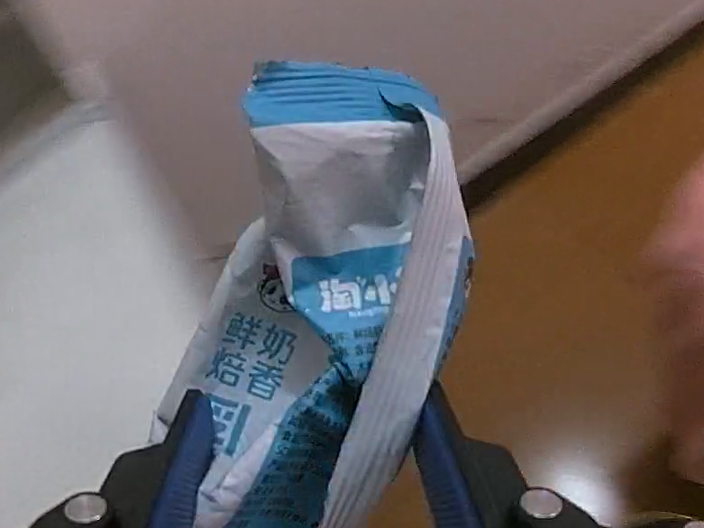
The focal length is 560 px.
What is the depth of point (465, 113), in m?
0.969
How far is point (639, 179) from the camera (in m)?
0.982
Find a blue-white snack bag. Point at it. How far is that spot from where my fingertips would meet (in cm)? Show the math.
Where the fingertips would meet: at (316, 423), depth ≈ 12.9 cm
Blue-white snack bag: at (329, 361), depth ≈ 11.7 cm
Forward = object depth − fingertip depth = 11.7 − 12.9 = -1.2 cm
Right of the fingertips ≈ 0.3 cm
Down from the fingertips ≈ -1.7 cm
Straight-line distance = √(forward² + right² + down²) = √((-1.2)² + 0.3² + (-1.7)²) = 2.1 cm
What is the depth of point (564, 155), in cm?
110.4
